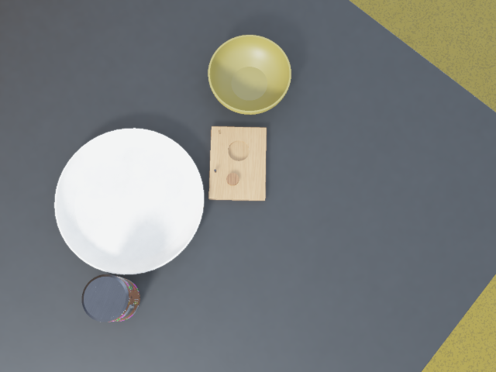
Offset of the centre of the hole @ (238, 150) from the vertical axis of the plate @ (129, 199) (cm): 21cm
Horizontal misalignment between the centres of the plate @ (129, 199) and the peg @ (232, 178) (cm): 19cm
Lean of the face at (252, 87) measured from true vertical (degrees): 90 deg
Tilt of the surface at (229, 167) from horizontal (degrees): 0 deg
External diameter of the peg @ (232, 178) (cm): 2cm
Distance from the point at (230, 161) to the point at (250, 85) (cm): 16cm
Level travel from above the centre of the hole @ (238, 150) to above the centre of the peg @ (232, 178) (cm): 6cm
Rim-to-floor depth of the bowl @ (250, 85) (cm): 5cm
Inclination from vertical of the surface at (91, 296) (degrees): 90 deg
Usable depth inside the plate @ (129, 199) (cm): 3cm
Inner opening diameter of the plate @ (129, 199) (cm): 26cm
